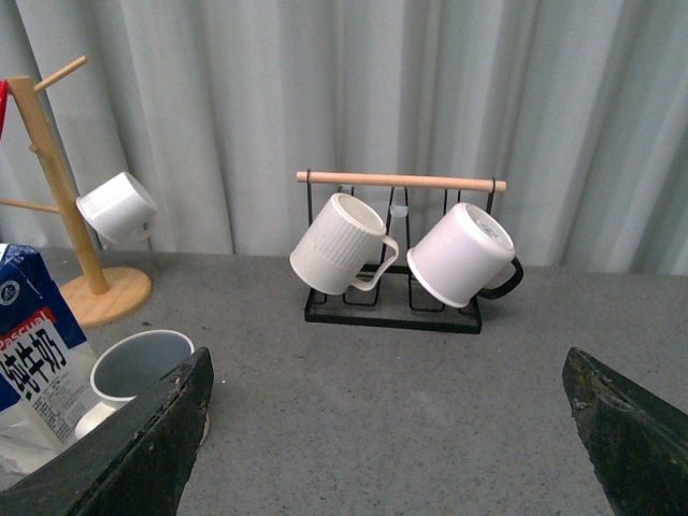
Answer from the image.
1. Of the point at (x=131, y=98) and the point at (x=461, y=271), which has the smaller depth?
The point at (x=461, y=271).
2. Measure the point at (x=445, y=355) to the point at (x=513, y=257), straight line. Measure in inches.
Roughly 5.4 in.
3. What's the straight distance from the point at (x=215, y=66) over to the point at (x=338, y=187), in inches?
Roughly 9.2 in.
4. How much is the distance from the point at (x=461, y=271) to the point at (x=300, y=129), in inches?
Roughly 11.7 in.
